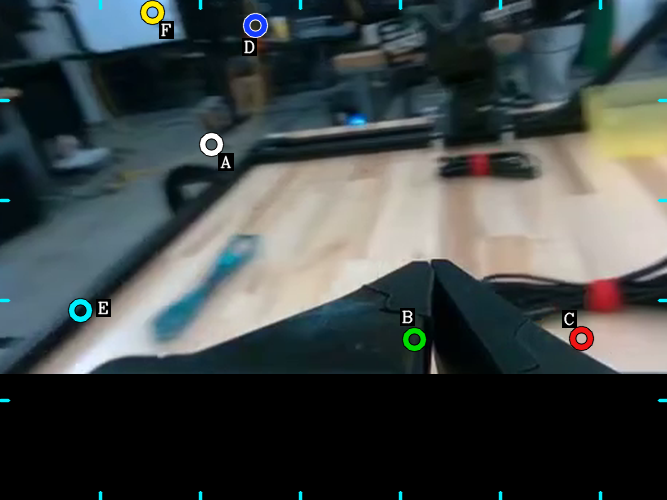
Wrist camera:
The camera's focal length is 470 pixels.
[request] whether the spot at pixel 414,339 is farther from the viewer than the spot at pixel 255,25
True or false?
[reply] False.
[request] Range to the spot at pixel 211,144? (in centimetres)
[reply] 402.8
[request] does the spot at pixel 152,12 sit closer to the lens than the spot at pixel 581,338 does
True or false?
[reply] False.
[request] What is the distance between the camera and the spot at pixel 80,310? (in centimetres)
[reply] 46.1
